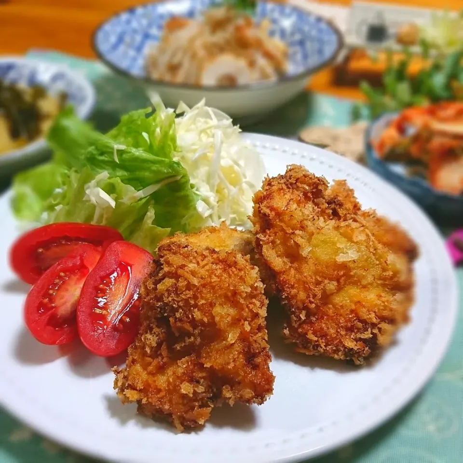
distance from the fried breaded cutlet at (199, 331) to the red tomato slice at (113, 299) is roughly 0.050 meters
distance from the spot at (176, 320) to the shredded cabbage at (217, 164) is roughly 0.114 meters
distance from the spot at (41, 376) to the food garnish at (144, 175) is roughly 0.113 meters
distance from the spot at (222, 192) to the spot at (234, 335) is roughly 0.112 meters
In camera coordinates, the food garnish at (144, 175) has a depth of 0.368 meters.
The camera's distance to the shredded cabbage at (217, 164) comes out to 0.392 meters.
